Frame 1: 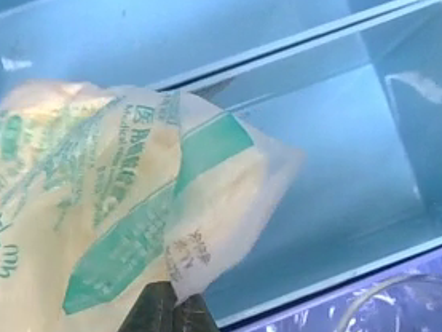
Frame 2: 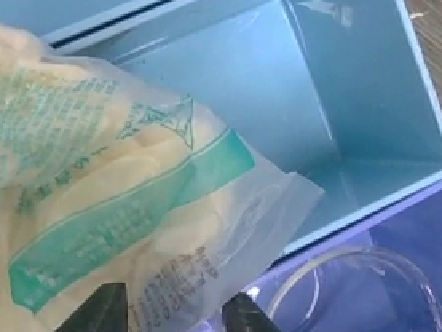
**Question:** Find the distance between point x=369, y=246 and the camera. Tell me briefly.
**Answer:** Roughly 24.8 centimetres.

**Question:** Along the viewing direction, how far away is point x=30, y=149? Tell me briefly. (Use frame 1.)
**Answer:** Point x=30, y=149 sits about 16.6 centimetres away.

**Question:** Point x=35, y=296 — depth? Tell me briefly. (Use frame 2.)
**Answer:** Approximately 13.7 centimetres.

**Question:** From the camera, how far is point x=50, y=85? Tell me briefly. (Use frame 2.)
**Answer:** 13.7 centimetres.

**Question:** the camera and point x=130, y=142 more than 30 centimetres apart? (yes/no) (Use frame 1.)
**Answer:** no

